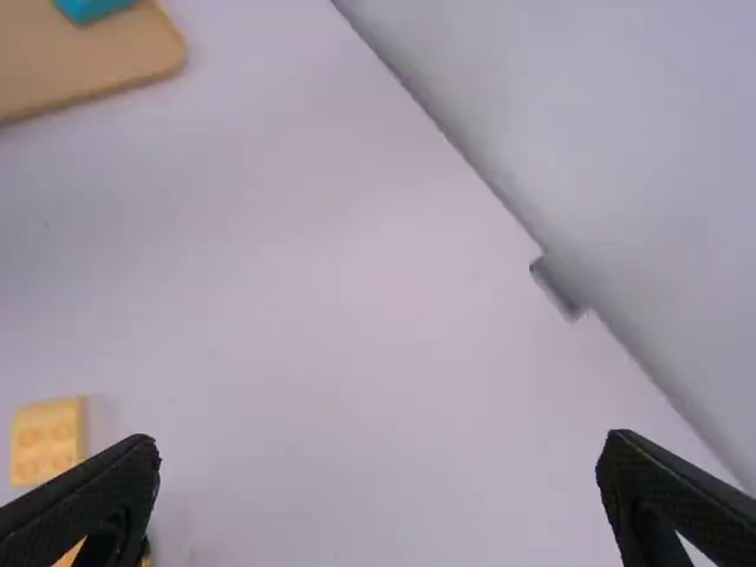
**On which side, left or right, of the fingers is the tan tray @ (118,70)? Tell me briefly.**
Relative to the end effector, the tan tray @ (118,70) falls on the left.

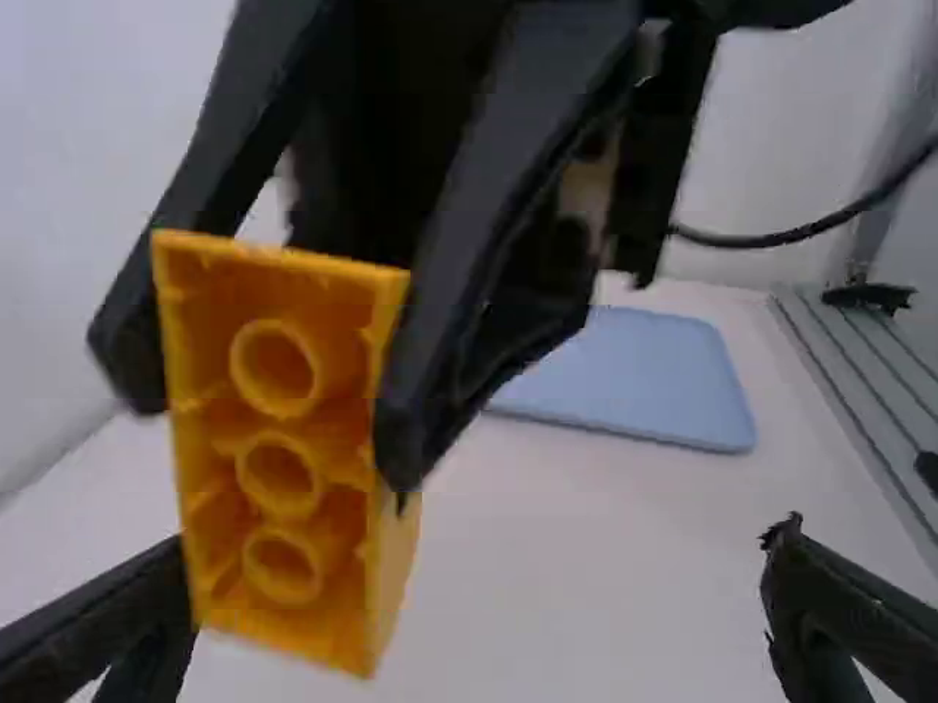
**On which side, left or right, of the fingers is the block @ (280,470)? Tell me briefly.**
Relative to the end effector, the block @ (280,470) falls on the left.

